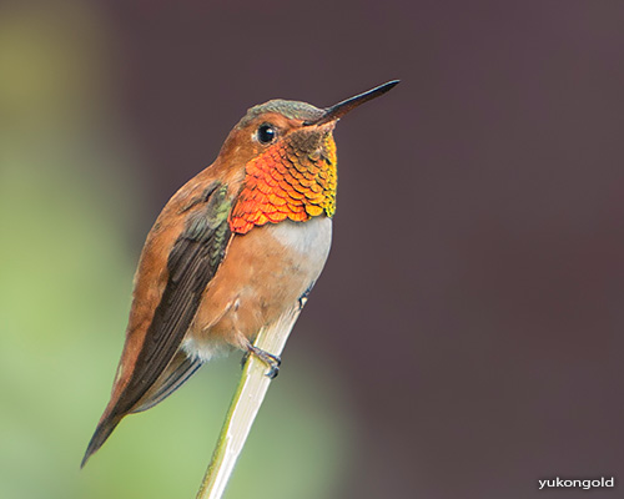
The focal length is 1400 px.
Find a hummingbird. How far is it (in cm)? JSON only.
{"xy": [231, 252], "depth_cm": 22.4}
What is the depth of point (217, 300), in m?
0.229
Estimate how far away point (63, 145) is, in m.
0.274
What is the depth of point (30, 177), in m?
0.267
